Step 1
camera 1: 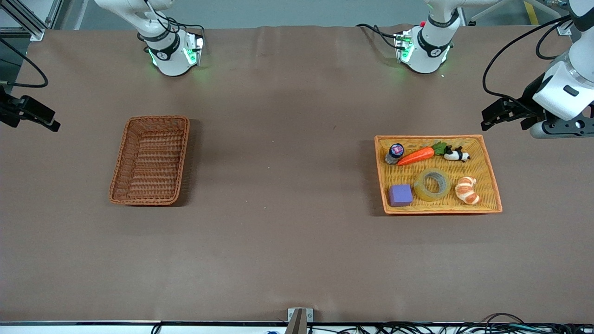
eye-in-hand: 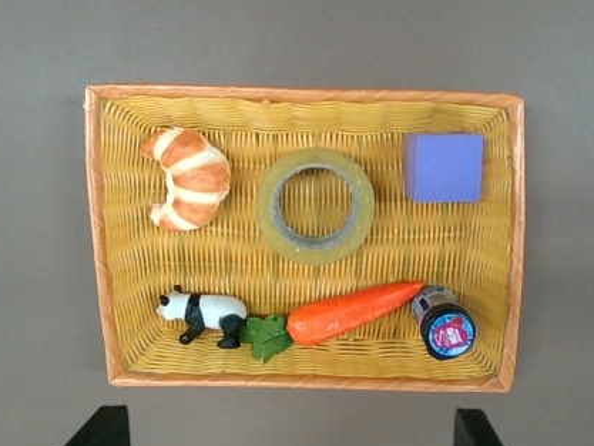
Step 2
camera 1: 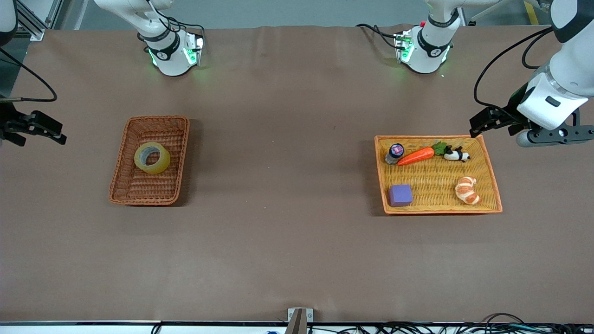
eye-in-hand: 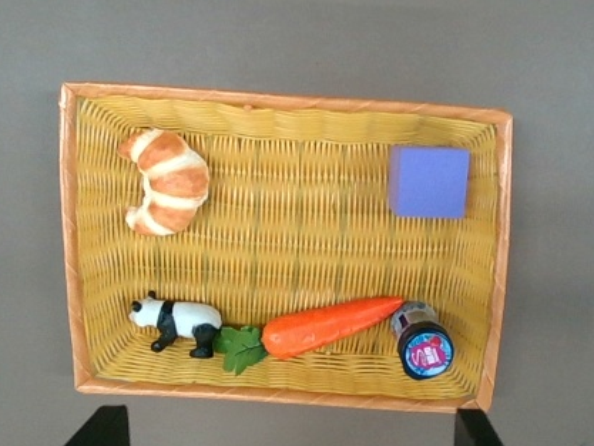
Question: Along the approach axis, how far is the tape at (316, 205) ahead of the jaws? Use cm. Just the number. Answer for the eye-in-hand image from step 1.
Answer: 41.2

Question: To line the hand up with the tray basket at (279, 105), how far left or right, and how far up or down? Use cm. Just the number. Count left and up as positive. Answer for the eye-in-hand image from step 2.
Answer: [3.1, 14.4]

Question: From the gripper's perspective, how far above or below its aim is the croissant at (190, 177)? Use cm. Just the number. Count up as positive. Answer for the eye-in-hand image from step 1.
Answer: 8.3

